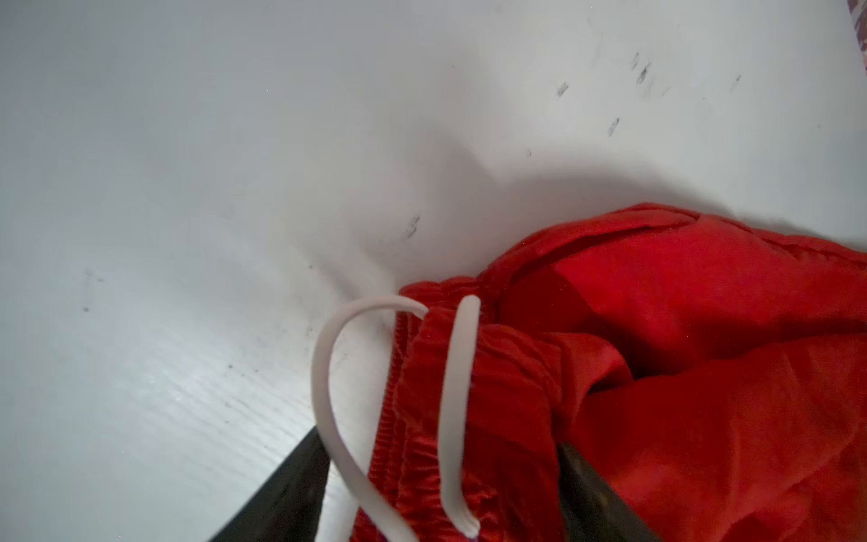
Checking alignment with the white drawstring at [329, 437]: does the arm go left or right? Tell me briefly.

Left for the white drawstring at [329, 437].

